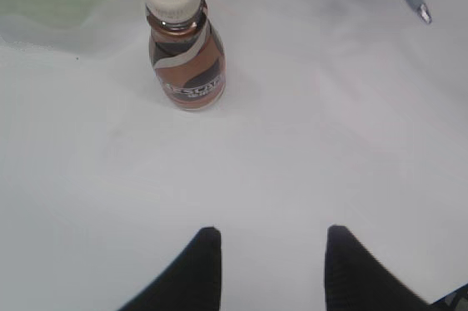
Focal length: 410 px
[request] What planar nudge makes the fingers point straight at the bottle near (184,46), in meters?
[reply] Left 0.059 meters, then up 0.038 meters.
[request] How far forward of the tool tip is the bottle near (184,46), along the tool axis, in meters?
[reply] Approx. 0.179 meters.
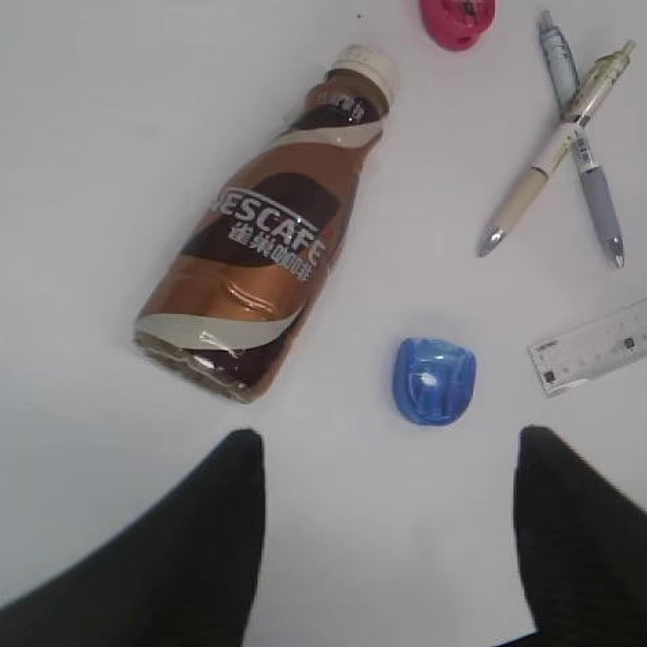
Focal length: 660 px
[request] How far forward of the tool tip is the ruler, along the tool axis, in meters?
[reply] Approx. 0.231 meters.
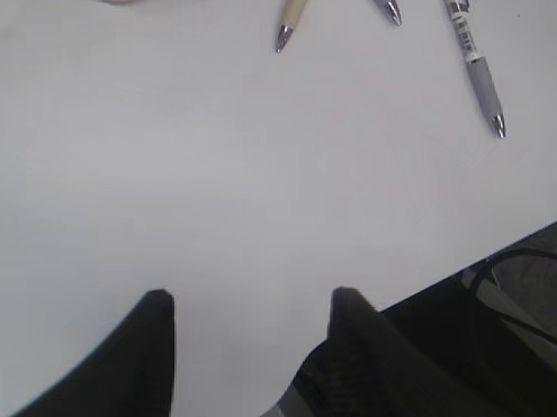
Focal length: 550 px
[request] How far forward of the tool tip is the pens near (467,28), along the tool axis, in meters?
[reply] Approx. 0.283 meters.
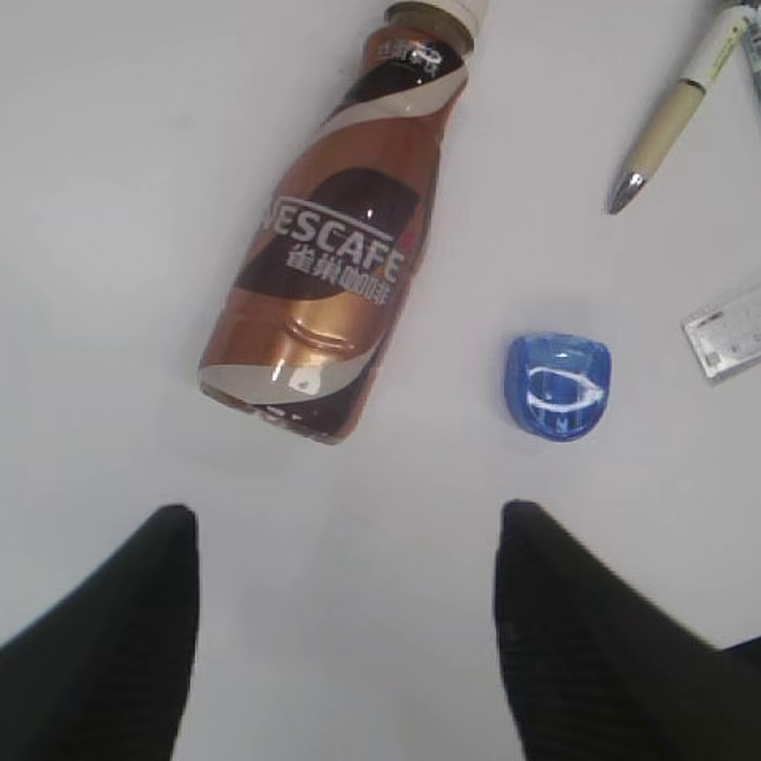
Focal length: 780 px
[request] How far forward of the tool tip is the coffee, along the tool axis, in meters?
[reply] Approx. 0.136 meters.
